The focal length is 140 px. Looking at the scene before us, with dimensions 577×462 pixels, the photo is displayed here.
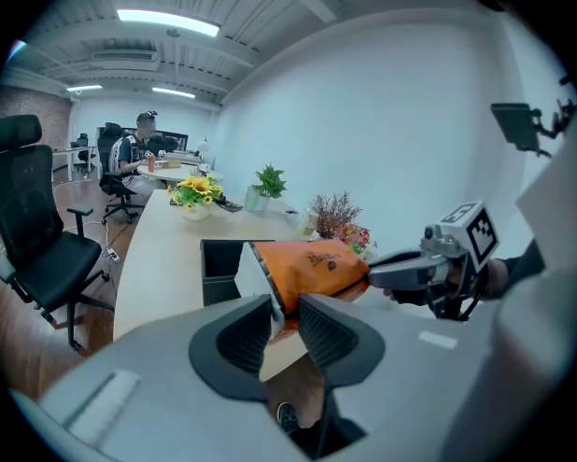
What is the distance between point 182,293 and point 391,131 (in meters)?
1.20

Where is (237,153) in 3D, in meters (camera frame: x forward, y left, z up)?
(2.254, 0.916, 1.406)

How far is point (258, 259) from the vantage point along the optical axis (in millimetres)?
124

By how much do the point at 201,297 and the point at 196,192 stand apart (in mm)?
393

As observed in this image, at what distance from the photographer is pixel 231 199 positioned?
897mm

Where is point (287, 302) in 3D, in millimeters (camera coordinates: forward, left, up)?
(107, 1, -59)

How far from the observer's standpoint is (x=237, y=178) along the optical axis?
7.409ft

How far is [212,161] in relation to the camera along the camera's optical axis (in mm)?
3683

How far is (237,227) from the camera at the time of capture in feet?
1.97

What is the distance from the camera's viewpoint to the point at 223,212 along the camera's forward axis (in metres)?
0.69

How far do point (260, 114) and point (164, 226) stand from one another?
212.4 centimetres

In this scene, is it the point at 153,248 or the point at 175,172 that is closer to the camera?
the point at 153,248

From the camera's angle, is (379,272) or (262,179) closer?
(379,272)

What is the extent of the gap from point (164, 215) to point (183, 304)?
44.1 centimetres

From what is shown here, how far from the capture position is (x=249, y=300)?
10.0cm

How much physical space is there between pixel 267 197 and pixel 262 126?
147.7cm

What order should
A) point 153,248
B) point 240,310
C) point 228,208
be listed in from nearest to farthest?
point 240,310 → point 153,248 → point 228,208

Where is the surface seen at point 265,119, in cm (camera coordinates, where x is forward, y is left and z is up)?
(159.4, 30.4, 153.4)

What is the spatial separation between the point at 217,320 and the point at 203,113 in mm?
5816

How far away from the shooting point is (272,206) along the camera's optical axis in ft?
3.43

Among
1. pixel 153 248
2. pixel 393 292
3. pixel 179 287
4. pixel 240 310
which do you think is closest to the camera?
pixel 240 310

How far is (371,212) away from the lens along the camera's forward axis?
794mm
